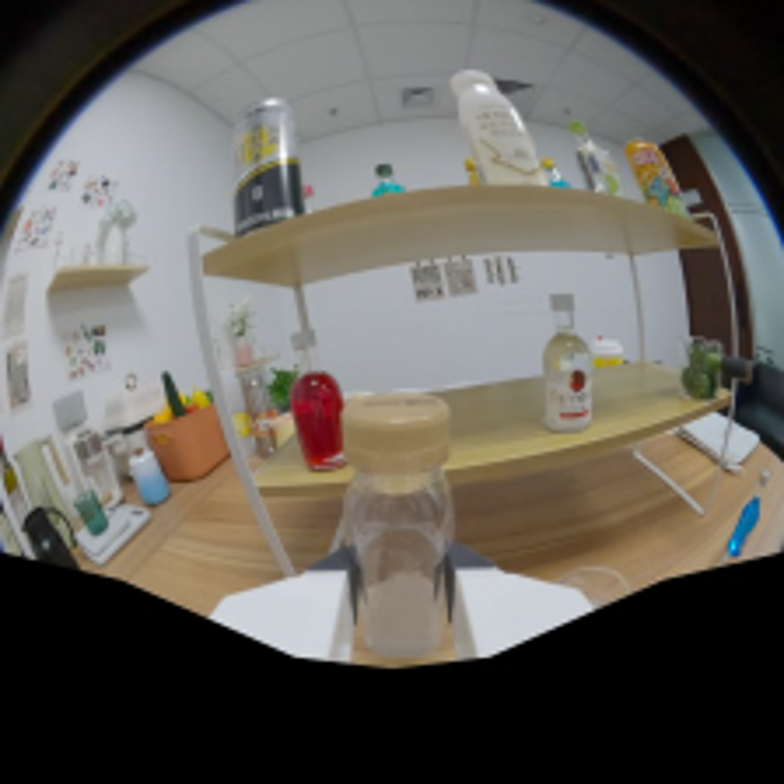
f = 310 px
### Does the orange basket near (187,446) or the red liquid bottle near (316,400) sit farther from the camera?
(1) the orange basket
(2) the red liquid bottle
(1) the orange basket

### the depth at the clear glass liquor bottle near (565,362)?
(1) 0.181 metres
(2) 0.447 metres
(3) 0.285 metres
(1) 0.181 metres

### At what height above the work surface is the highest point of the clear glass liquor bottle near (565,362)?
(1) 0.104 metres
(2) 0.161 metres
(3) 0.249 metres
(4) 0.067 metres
(3) 0.249 metres

